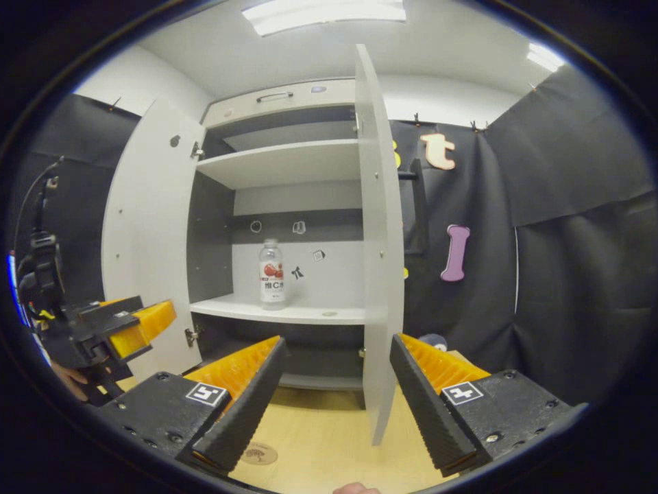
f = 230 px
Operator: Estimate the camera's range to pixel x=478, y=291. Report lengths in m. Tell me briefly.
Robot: The distance from the camera to pixel x=478, y=291 is 0.898 meters.
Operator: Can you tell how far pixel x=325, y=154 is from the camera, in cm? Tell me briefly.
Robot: The range from the camera to pixel x=325, y=154 is 51.3 centimeters.
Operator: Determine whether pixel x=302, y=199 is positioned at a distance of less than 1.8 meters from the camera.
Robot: Yes
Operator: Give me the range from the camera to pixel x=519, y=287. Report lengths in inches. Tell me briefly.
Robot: Seen from the camera, pixel x=519, y=287 lies at a depth of 30.6 inches.
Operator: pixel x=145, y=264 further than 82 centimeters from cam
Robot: No
